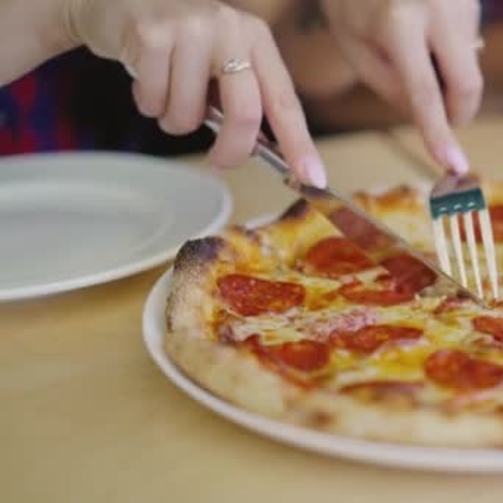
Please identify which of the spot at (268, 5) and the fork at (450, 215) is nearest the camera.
the fork at (450, 215)
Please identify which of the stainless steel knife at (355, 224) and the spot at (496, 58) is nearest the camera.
the stainless steel knife at (355, 224)
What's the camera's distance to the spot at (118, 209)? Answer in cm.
Looks like 78.0 centimeters.
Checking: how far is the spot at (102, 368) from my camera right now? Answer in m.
About 0.637 meters.
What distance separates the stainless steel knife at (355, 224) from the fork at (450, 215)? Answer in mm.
About 44 millimeters.
